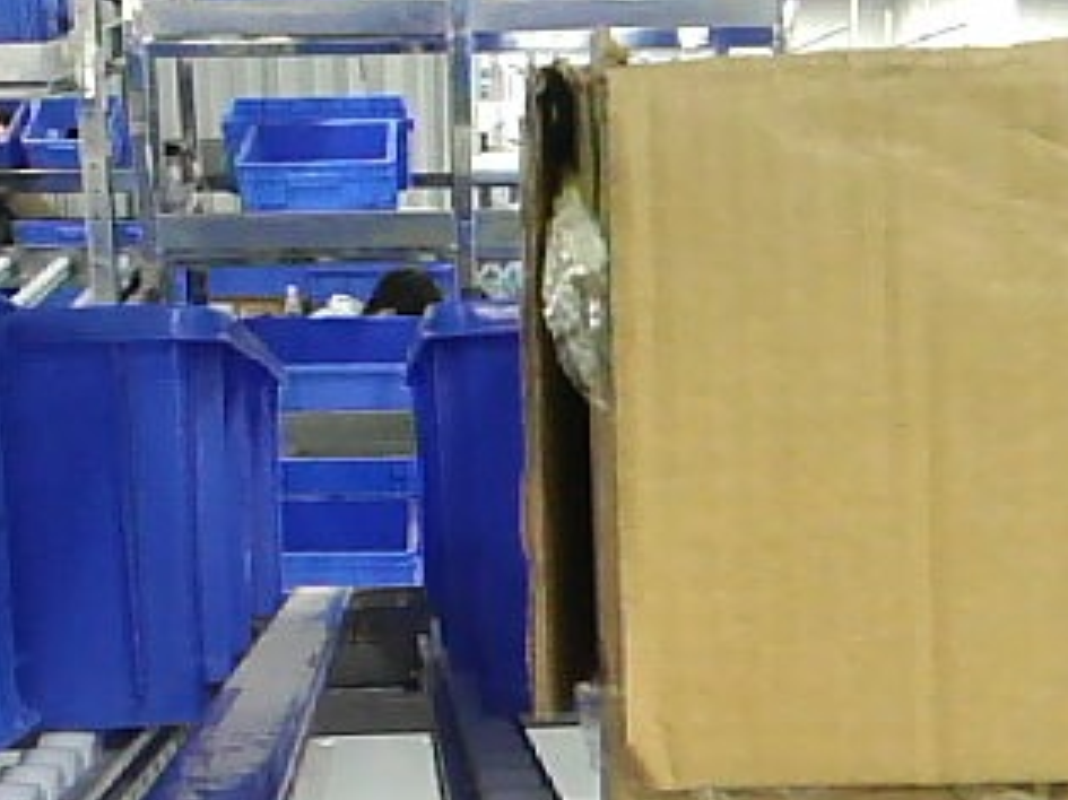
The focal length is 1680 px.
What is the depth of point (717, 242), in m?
0.35
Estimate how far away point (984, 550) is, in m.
0.35
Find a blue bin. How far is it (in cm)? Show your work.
Pixel: (469, 411)
Opposite edges: (462, 302), (483, 702)
Apparent size = √((483 − 462)² + (702 − 302)²) = 401 px
Physical size ≈ 16.8 cm
Distance from the camera = focal length × physical size / apparent size = 1680 × 16.8 / 401 = 70.4 cm
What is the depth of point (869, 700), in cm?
35.7
